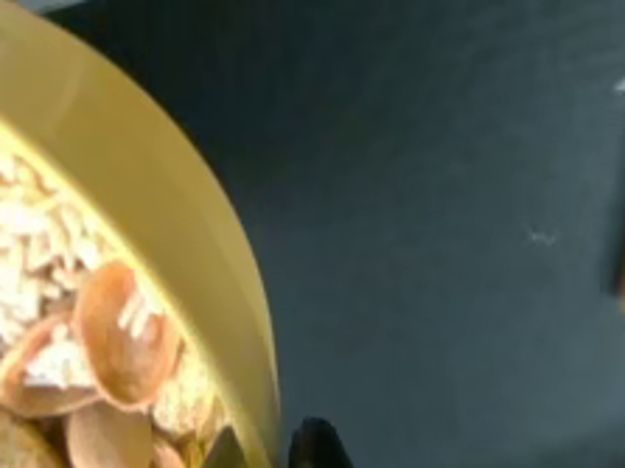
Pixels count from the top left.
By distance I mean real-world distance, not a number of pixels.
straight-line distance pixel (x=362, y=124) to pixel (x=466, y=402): 7 cm.
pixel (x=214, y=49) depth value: 17 cm.
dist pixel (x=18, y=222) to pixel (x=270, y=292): 8 cm.
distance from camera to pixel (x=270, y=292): 19 cm.
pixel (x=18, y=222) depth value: 12 cm.
